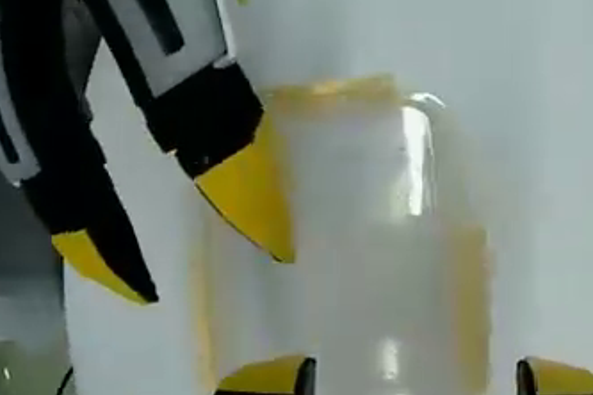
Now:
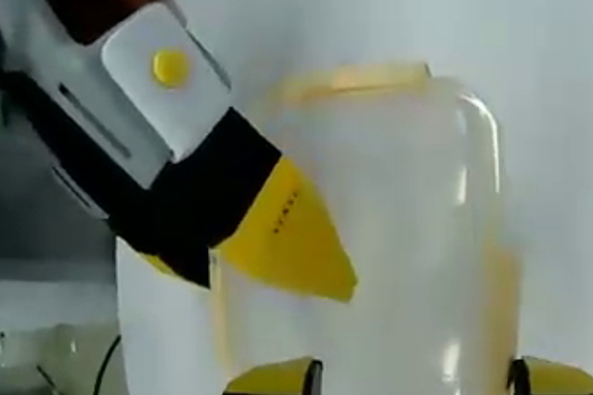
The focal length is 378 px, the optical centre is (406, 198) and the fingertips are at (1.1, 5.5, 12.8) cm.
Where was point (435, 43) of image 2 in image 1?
[392, 53]
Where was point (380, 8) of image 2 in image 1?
[344, 21]
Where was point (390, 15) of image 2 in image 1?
[354, 28]
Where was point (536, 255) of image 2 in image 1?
[501, 252]
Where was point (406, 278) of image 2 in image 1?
[374, 277]
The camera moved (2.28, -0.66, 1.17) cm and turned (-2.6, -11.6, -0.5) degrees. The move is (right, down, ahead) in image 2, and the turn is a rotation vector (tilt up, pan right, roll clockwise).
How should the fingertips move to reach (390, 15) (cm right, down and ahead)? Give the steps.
Match in image 1: (354, 28)
Lens distortion: too large to triangulate
Depth by eye ≈ 21.0 cm
Right of the camera ≈ -0.9 cm
Down from the camera ≈ -11.2 cm
Offset = (right, down, depth) - fingertips = (-0.9, -11.2, 21.0) - (1.1, 5.5, 12.8) = (-2.0, -16.7, 8.2) cm
Between the fingers? no
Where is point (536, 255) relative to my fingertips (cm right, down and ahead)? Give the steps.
Match in image 1: (501, 252)
Lens distortion: too large to triangulate
Depth by eye ≈ 18.2 cm
Right of the camera ≈ 6.6 cm
Down from the camera ≈ 2.9 cm
Offset = (right, down, depth) - fingertips = (6.6, 2.9, 18.2) - (1.1, 5.5, 12.8) = (5.5, -2.6, 5.4) cm
Between the fingers? no
